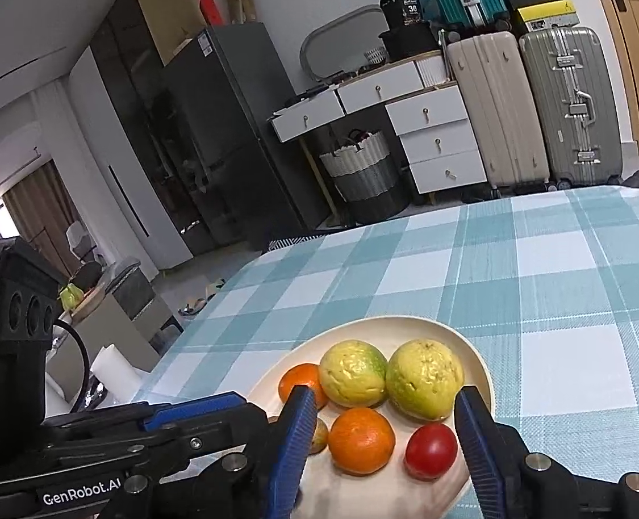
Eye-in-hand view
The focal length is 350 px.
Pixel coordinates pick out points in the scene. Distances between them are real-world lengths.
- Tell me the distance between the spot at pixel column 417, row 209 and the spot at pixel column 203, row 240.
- 6 ft
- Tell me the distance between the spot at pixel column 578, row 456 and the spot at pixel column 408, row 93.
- 5 ft
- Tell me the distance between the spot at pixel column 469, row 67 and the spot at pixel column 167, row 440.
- 5 ft
